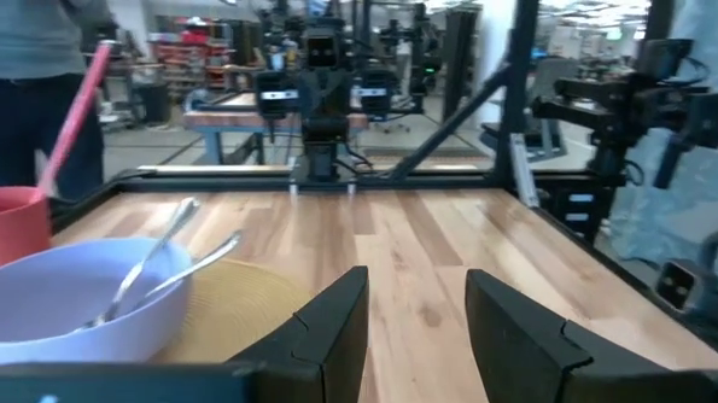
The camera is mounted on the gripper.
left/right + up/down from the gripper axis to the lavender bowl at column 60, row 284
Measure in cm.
Move 29.8 centimeters left and 11.2 centimeters down.
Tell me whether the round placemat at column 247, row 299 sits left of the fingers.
Yep.
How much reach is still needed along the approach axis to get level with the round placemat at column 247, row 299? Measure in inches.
The round placemat at column 247, row 299 is 10.4 inches ahead.
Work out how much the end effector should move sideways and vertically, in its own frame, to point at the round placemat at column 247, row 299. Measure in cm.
It's 16.1 centimeters left and 16.5 centimeters down.
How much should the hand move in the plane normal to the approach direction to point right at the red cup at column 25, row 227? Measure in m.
The gripper should go 0.345 meters left and 0.072 meters down.
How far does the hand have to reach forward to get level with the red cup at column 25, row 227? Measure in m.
I'd say 0.235 meters.
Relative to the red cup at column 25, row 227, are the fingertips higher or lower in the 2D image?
In the 2D image, the fingertips appear lower than the red cup at column 25, row 227.
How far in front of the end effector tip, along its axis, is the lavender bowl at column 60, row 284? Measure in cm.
20.2 centimeters ahead.
